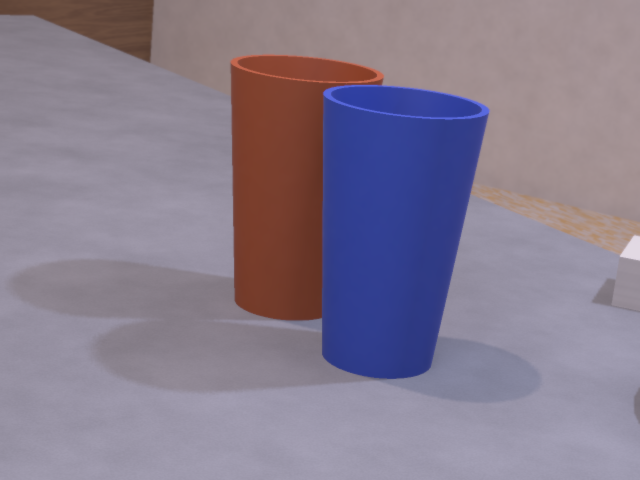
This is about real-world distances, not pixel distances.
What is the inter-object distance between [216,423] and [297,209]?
124mm

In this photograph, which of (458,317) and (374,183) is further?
(458,317)

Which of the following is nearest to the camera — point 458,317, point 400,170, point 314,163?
point 400,170

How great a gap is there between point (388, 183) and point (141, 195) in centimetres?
29.3

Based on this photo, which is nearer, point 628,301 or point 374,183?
point 374,183

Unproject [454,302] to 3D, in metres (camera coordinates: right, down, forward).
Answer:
(0.064, 0.030, 0.635)

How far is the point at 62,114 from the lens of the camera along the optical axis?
3.148 ft

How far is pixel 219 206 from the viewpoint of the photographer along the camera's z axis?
76.0 centimetres

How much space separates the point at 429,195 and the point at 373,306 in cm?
5.1

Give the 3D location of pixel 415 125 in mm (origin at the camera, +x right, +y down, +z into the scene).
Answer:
(36, -43, 495)

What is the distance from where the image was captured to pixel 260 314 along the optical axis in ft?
1.94

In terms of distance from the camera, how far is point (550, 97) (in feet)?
12.92

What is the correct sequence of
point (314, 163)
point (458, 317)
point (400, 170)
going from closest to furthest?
point (400, 170) < point (314, 163) < point (458, 317)

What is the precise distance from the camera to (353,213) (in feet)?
1.69

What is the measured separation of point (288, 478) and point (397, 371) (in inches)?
4.12

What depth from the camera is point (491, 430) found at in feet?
1.62

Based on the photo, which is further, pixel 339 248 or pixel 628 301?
pixel 628 301

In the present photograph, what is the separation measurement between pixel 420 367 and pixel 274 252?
0.280 ft

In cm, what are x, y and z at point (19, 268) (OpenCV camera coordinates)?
(-14.1, 1.3, 62.2)

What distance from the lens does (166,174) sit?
0.82 metres

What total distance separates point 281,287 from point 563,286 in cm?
16.9

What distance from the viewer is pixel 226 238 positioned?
2.298 ft

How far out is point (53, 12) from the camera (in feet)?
14.15
